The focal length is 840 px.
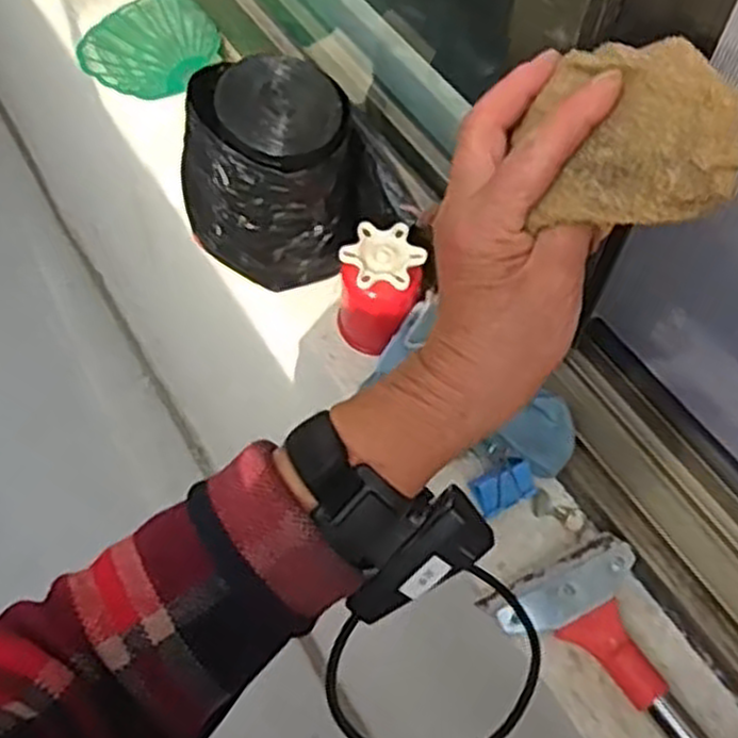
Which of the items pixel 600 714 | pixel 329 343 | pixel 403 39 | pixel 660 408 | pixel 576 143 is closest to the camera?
pixel 576 143

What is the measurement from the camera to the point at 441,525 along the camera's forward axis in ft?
1.189

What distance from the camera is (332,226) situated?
588mm

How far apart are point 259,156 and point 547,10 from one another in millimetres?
226

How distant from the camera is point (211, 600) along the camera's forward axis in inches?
12.93

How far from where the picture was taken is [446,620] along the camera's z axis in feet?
3.531

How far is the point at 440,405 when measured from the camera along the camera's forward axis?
0.330 m

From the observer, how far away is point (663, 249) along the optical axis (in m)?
0.576

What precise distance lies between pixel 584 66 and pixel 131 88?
20.82 inches

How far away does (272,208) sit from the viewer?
0.554m

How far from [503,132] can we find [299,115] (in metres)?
0.236

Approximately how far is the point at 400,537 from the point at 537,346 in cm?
10.4

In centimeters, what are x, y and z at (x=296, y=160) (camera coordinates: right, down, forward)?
(-4.6, -13.4, 52.7)

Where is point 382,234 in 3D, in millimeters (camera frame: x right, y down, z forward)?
(10, -92, 561)

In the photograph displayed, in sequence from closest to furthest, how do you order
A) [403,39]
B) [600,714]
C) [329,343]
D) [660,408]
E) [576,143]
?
[576,143] < [600,714] < [660,408] < [329,343] < [403,39]

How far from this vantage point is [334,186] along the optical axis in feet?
1.842

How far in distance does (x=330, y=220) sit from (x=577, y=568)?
27.9 cm

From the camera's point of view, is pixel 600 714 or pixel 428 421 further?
pixel 600 714

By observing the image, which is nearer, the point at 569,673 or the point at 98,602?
the point at 98,602

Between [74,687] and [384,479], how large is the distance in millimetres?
132

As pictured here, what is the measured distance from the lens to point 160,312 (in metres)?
1.394

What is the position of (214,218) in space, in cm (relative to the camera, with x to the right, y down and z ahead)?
(-10.9, -10.8, 58.9)

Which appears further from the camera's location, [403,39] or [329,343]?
[403,39]
